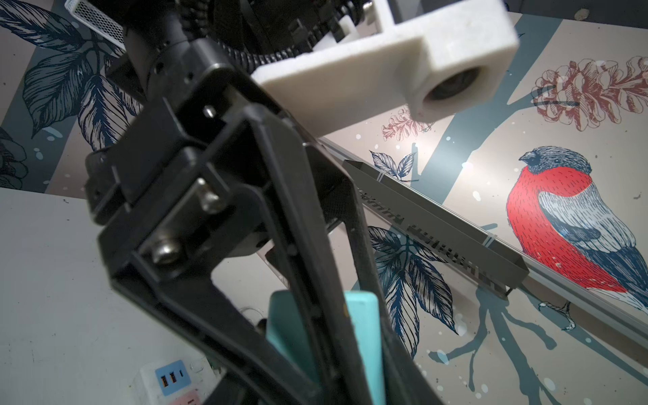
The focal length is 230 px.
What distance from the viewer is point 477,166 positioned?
1.877 ft

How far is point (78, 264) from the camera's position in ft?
1.229

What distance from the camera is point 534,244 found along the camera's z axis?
1.626 ft

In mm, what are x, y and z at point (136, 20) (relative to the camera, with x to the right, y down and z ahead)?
(-96, -86, 117)

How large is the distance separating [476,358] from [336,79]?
25.72 inches

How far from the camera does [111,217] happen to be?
70mm

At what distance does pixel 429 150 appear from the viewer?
632mm

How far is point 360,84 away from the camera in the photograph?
8.8cm

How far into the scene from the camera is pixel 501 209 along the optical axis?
533 mm

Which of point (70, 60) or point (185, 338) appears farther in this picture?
point (70, 60)

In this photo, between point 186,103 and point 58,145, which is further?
point 58,145

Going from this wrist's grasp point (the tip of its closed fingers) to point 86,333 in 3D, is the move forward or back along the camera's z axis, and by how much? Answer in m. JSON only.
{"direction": "forward", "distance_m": 0.206}

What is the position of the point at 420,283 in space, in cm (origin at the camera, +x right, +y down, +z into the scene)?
(25.0, 20.2, 58.2)

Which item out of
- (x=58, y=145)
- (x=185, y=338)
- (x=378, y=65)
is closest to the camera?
(x=185, y=338)

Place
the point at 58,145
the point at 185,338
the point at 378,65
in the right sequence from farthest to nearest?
the point at 58,145 > the point at 378,65 > the point at 185,338

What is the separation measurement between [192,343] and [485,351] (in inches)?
25.61

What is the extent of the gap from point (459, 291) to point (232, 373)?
61.8 cm

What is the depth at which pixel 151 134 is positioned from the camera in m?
0.063

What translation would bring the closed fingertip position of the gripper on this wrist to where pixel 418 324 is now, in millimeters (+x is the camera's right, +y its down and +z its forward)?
(238, 243, 471)

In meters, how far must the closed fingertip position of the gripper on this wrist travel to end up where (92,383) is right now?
0.349

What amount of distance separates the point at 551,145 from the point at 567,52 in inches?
8.55

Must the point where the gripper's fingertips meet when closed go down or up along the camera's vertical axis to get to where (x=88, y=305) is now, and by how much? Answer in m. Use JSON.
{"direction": "down", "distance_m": 0.096}

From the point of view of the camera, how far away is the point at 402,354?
7.2cm

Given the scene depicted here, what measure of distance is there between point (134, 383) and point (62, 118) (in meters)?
0.531

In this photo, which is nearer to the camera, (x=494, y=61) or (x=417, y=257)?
(x=494, y=61)

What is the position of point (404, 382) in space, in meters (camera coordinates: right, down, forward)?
(0.023, 0.048, 0.063)

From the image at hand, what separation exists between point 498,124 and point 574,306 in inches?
15.63
